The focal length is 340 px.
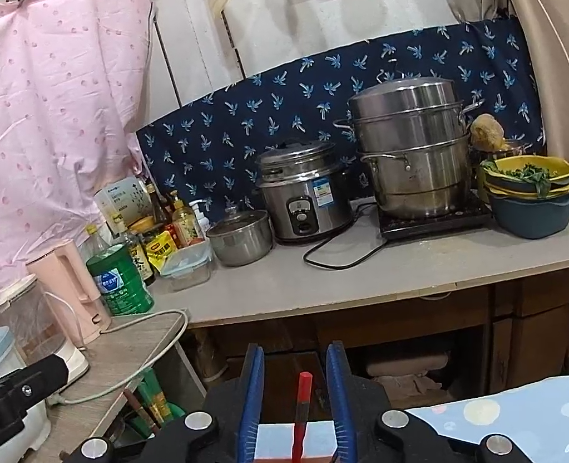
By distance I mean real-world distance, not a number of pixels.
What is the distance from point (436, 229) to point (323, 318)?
13.33 inches

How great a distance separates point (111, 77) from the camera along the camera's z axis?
3.462 ft

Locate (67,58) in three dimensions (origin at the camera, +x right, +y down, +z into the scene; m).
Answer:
(-0.723, -0.600, 0.881)

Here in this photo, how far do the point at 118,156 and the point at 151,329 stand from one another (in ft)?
2.477

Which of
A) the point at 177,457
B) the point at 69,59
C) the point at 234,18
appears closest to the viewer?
the point at 177,457

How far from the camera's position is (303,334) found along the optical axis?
81.9 centimetres

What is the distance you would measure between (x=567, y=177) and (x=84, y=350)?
1135 millimetres

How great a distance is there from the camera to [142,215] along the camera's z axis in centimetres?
121.0

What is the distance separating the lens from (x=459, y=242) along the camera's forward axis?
2.341 feet

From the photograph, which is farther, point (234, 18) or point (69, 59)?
point (234, 18)

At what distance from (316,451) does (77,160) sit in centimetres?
108.0

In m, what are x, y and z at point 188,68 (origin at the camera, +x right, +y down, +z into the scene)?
(-0.377, -0.649, 1.218)

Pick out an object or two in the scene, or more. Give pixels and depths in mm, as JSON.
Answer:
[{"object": "red chopstick", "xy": [299, 430], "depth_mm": 215}]

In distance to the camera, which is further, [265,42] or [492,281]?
[265,42]

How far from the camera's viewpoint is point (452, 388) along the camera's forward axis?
103.7cm

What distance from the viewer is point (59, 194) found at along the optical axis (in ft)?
2.877

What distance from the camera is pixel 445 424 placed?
337mm

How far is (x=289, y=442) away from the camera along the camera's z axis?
394 millimetres
